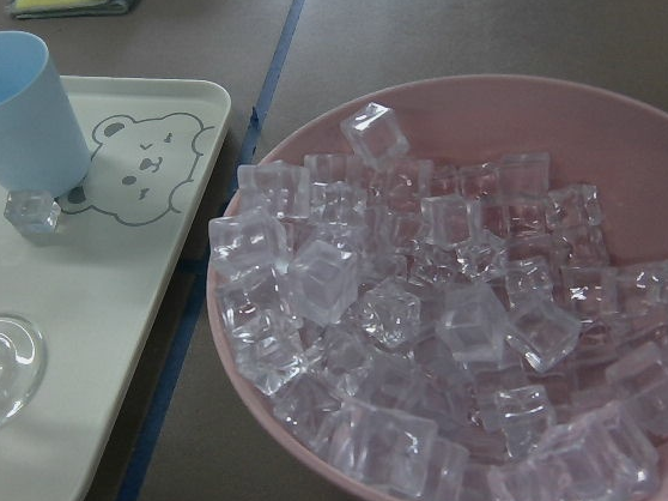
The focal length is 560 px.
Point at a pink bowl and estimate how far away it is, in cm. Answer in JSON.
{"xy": [607, 139], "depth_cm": 25.7}
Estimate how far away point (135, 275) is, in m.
0.328
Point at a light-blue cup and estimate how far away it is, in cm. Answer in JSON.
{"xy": [2, 107], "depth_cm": 30.1}
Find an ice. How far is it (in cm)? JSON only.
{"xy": [32, 211], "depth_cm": 35.7}
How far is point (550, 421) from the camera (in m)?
0.191
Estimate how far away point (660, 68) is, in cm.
39.1
